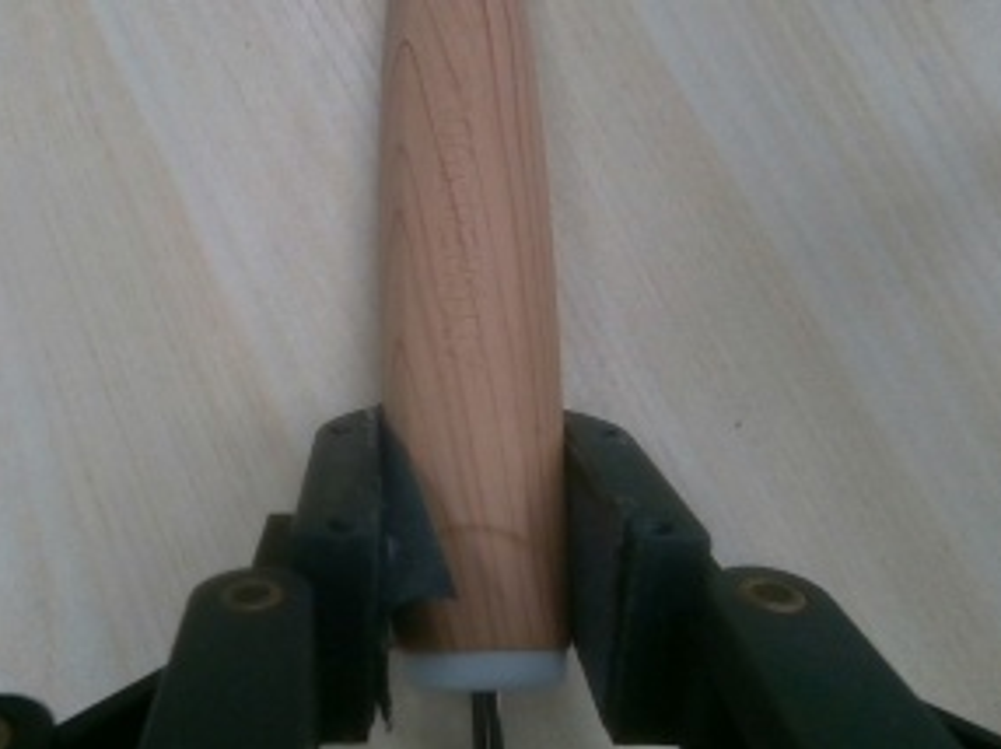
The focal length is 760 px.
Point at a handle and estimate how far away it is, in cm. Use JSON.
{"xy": [474, 334], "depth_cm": 8.1}
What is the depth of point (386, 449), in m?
0.09
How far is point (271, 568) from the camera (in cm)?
6.9
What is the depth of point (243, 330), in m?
0.12
